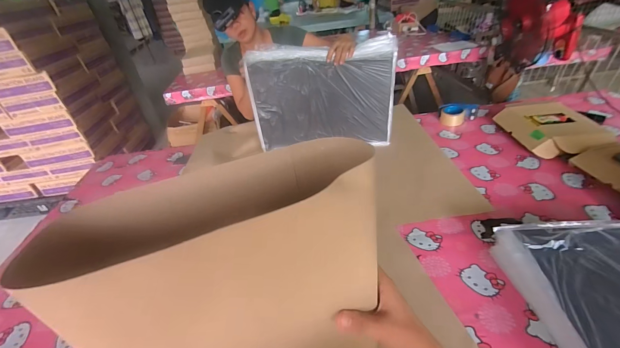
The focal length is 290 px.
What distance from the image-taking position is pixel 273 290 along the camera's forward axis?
0.256 m

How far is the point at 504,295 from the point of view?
65.0 cm

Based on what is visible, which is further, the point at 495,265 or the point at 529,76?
the point at 529,76

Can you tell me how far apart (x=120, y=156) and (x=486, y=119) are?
172.6 cm

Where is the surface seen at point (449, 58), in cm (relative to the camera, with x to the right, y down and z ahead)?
(115.3, -95.7, 236.7)

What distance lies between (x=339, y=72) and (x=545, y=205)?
2.556 feet

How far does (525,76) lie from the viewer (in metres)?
1.962

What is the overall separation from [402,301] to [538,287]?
0.457 metres

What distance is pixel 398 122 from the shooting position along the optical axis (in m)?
1.287

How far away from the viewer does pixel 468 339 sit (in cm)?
58.1

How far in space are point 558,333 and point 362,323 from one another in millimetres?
504

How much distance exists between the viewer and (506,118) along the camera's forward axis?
1.190m

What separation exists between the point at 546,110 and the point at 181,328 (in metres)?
1.432

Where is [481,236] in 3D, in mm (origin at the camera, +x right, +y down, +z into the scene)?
(472, 172, 784)

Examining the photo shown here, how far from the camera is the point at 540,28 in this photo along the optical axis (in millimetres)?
1477

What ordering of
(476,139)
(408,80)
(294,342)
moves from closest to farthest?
1. (294,342)
2. (476,139)
3. (408,80)

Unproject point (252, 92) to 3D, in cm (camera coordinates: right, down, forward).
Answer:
(-22.5, -31.9, 111.5)

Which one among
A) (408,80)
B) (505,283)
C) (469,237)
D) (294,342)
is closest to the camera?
(294,342)

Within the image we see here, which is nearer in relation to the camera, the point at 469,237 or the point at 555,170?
the point at 469,237

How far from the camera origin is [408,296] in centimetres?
74.9

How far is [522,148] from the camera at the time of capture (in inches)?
43.02

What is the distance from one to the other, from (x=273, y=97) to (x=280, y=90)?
0.041 meters
